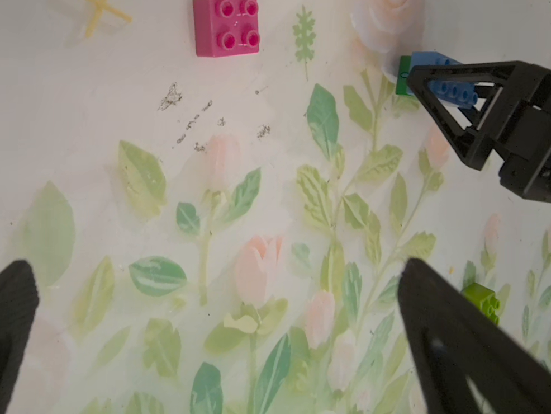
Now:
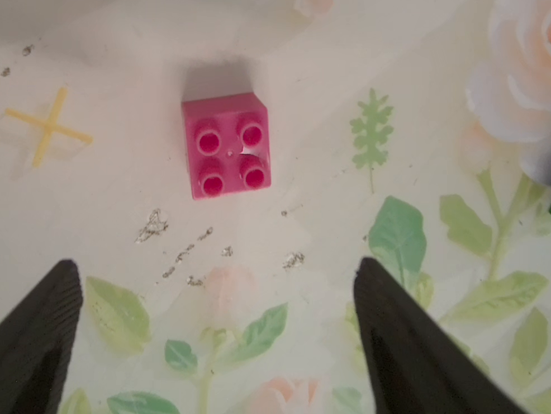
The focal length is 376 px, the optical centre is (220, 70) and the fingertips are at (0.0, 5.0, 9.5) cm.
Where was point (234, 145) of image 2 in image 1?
[241, 14]
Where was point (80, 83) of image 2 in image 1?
out of view
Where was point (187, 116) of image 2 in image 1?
[199, 3]
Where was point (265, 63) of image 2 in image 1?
out of view
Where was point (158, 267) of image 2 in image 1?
[174, 134]
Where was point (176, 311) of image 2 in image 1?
[186, 175]
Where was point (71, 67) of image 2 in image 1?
out of view
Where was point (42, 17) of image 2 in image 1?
out of view
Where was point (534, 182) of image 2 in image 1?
[388, 80]
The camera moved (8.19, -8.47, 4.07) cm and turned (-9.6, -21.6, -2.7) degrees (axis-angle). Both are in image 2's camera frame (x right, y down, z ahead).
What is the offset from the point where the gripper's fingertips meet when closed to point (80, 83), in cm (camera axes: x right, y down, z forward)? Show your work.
In image 1: out of view, so can't triangulate
Estimated depth ≈ 14.8 cm
Right of the camera = (x - centre x) * depth / focal length = (80 - 220) * 14.8 / 376 = -5.5 cm
Down from the camera = (y - centre y) * depth / focal length = (83 - 70) * 14.8 / 376 = 0.5 cm
From the fingertips = (right, down, depth) - fingertips = (-5.5, 0.5, 14.8) - (0.0, 5.0, 9.5) = (-5.5, -4.5, 5.3) cm
Between the fingers? no
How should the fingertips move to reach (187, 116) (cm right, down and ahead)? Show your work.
In image 1: (199, 3)
Lens distortion: small
Without the rotation = (199, 3) rotated by (9.6, 21.6, 2.7) degrees = (353, -69)
Parallax in y = -69 - 116 = -185 px
Pixels from centre = -69 - 70 = -139 px
Depth = (focal length * move down - pixels from centre * move ahead) / parallax = (376 * (-8.47) - (-139) * 4.07) / (-185) = (-3184.72 - (-565.73)) / (-185) = -2618.99 / (-185) = 14.2 cm
Right of the camera = (x - centre x) * depth / focal length = (187 - 220) * 14.2 / 376 = -1.2 cm
Down from the camera = (y - centre y) * depth / focal length = (116 - 70) * 14.2 / 376 = 1.7 cm
From the fingertips = (right, down, depth) - fingertips = (-1.2, 1.7, 14.2) - (0.0, 5.0, 9.5) = (-1.2, -3.3, 4.7) cm
Between the fingers? no
